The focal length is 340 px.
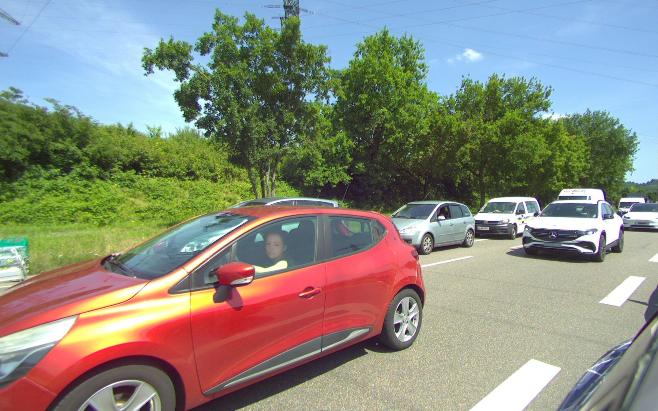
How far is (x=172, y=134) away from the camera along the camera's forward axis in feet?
85.0

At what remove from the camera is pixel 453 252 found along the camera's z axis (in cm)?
1021

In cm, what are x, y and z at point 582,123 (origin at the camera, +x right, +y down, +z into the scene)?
(3402, -990, 4497)

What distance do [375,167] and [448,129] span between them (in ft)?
22.0

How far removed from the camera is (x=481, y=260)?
8.77m

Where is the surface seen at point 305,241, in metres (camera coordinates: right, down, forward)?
(-0.25, 0.50, 4.44)

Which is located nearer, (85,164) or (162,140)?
(85,164)

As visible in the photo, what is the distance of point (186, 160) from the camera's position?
72.1ft

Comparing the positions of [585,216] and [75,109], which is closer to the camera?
[585,216]

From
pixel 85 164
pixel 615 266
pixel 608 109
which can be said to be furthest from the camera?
pixel 608 109

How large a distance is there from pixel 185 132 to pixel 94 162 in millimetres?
8682

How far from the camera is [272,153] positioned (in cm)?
1266

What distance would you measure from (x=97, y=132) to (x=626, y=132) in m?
59.4

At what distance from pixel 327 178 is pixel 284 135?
1149cm

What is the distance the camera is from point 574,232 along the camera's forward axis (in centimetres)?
887

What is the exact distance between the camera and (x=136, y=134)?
23.2 metres

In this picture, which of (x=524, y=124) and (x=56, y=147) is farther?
(x=524, y=124)

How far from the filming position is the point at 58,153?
54.6 ft

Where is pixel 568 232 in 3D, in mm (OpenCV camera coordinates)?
(6410, 771, 8929)

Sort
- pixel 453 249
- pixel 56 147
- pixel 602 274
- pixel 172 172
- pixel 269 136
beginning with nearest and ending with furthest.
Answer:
pixel 602 274, pixel 453 249, pixel 269 136, pixel 56 147, pixel 172 172

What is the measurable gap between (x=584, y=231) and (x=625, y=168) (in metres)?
66.5

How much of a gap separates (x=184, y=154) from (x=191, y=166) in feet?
4.04

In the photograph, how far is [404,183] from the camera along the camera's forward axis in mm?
34316
